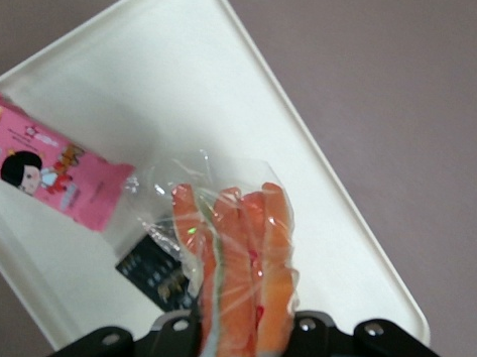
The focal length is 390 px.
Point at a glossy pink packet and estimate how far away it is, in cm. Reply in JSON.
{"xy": [2, 142], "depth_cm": 27.6}
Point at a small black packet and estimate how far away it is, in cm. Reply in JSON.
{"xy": [148, 267], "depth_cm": 29.2}
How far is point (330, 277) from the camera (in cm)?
32.8
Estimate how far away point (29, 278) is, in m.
0.32
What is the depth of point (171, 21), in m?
0.31
